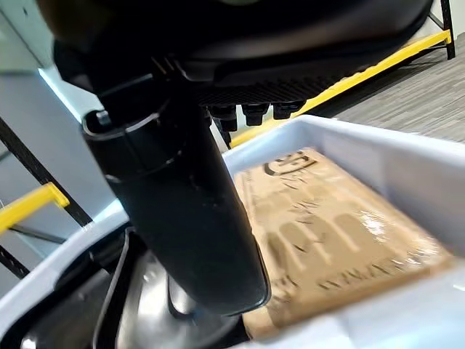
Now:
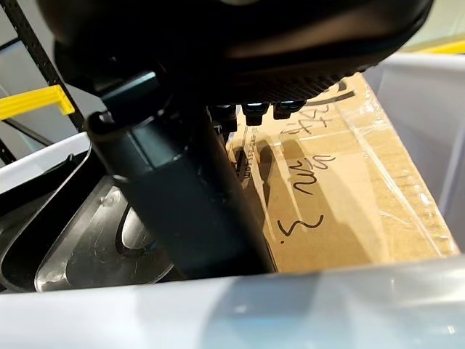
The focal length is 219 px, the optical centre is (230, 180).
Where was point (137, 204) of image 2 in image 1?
on the gripper
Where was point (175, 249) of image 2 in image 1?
on the gripper
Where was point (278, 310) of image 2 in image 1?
out of view
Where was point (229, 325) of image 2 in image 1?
out of view
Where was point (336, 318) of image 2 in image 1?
out of view
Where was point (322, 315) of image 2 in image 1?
out of view
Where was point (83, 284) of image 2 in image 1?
out of view
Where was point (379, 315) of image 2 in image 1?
out of view
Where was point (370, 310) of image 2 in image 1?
out of view
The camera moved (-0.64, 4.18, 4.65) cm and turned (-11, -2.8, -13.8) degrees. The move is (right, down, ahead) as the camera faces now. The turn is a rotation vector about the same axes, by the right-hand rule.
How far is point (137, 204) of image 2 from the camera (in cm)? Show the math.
In image 1: it moves with the camera, so can't triangulate
Depth ≈ 6.0 cm
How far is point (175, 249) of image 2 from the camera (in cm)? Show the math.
In image 1: it moves with the camera, so can't triangulate
Depth ≈ 6.9 cm
